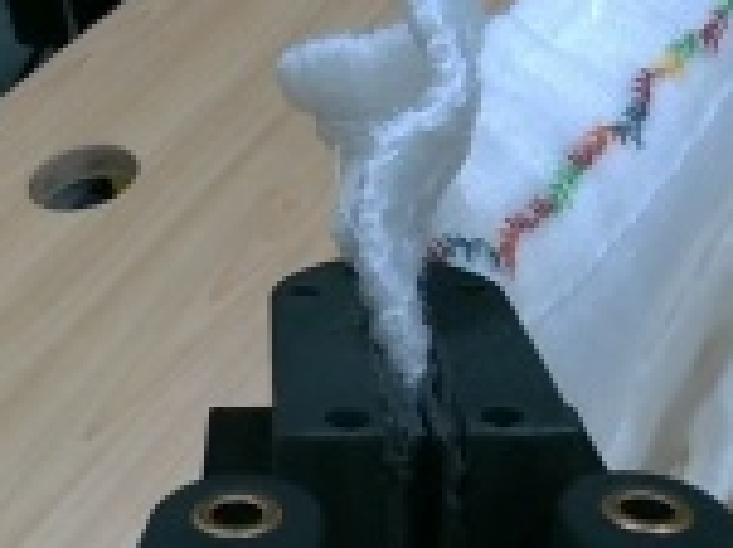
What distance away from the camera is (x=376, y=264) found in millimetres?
104

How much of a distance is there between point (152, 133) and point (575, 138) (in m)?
0.388

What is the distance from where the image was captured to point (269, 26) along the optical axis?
0.560 meters

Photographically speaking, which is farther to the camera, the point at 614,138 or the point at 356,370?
the point at 614,138

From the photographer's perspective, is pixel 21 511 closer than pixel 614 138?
No

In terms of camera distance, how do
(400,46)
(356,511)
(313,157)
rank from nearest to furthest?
1. (356,511)
2. (400,46)
3. (313,157)

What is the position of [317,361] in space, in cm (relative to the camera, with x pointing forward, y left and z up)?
(9.2, 0.4, -0.8)

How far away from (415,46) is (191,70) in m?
0.433

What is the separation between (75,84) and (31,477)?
0.256 m

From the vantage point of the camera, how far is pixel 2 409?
0.359 m

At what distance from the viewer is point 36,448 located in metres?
0.345

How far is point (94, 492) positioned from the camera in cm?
32.8

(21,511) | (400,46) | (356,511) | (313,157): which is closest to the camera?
(356,511)

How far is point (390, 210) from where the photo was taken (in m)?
0.106

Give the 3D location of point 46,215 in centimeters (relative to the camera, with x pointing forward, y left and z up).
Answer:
(44.8, 13.7, 2.5)

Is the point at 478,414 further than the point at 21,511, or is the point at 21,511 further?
the point at 21,511

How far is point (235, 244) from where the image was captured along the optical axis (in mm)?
421

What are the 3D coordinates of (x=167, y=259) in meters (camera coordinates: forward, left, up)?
(0.417, 0.079, 0.005)

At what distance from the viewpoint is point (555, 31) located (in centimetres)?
13.6

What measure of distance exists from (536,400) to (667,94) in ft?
0.208

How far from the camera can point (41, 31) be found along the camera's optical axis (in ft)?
5.099

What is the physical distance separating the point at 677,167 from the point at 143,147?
37.5cm

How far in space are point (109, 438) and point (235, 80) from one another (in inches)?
9.14
